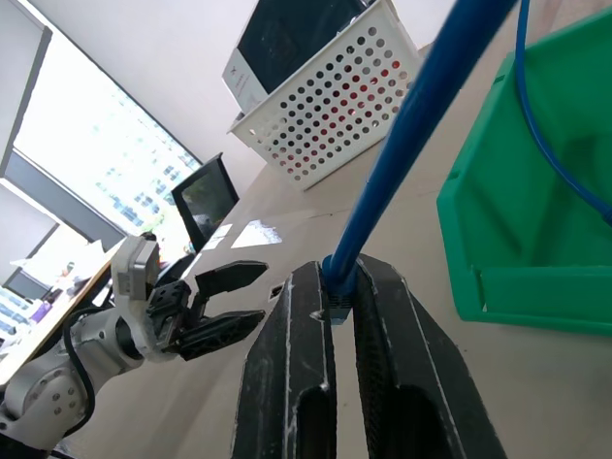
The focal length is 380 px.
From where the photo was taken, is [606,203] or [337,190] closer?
[606,203]

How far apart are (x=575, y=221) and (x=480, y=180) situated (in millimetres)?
66

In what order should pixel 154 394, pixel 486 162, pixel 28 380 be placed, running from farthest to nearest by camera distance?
pixel 154 394
pixel 28 380
pixel 486 162

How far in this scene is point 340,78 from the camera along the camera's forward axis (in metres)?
0.454

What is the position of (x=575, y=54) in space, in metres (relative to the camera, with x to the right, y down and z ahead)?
(0.161, -0.104, 0.228)

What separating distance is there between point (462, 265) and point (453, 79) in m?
0.145

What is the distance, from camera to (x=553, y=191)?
0.740 feet

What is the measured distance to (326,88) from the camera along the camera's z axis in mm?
465

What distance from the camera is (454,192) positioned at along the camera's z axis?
0.182m

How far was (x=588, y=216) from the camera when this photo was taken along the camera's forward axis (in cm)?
20.9

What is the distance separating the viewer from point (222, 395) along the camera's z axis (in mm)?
339

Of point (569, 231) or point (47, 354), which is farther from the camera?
point (47, 354)

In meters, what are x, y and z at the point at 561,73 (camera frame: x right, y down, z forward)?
(0.156, -0.096, 0.234)

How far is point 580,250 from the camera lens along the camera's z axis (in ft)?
0.657

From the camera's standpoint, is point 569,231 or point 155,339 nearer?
point 569,231

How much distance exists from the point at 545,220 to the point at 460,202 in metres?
0.071

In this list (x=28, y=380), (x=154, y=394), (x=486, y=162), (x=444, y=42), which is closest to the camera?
(x=444, y=42)

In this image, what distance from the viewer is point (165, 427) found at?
36.9 centimetres

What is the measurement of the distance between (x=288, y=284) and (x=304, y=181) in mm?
475

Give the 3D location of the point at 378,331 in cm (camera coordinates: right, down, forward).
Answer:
(1.3, 1.8, 6.8)

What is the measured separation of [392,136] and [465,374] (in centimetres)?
4.0

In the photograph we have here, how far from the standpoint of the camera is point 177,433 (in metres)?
0.348

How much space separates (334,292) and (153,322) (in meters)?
0.276
